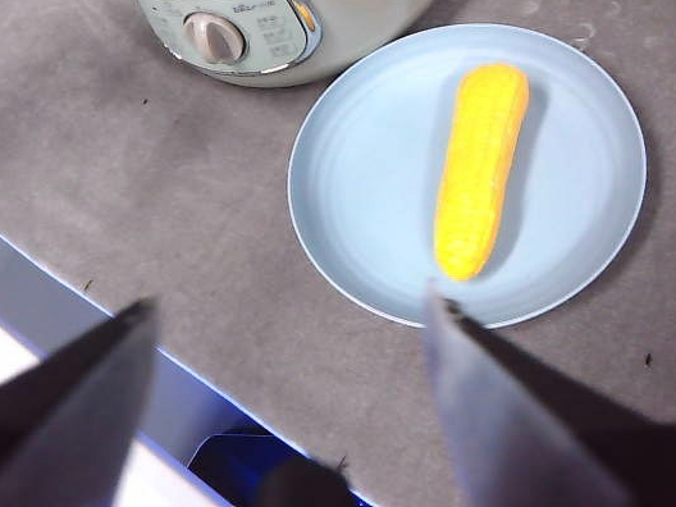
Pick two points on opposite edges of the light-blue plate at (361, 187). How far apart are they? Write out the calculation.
True size: about 20.0 cm
Edge pixels: (288, 172), (647, 178)
Size in the image = sqrt((647 - 288)^2 + (178 - 172)^2) = 359 px
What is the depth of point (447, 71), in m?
0.386
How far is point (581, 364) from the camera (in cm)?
29.2
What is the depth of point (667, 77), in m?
0.345
